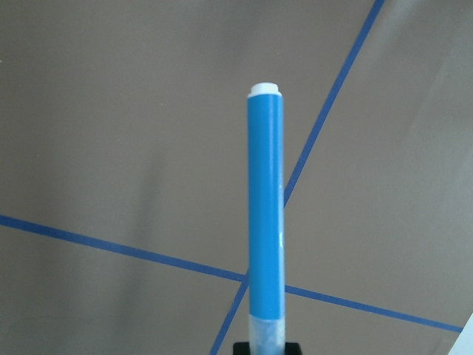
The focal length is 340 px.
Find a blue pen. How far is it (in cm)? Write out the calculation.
Location: (264, 97)
Edges: (249, 219), (283, 218)
Size in pixels = √((283 - 249)² + (219 - 218)²) = 34 px
Real size ≈ 1.3 cm
Distance from the camera = focal length × real size / size in pixels = 340 × 1.3 / 34 = 13.0 cm
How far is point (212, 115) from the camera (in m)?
0.34
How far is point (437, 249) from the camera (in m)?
0.48
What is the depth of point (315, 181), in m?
0.40
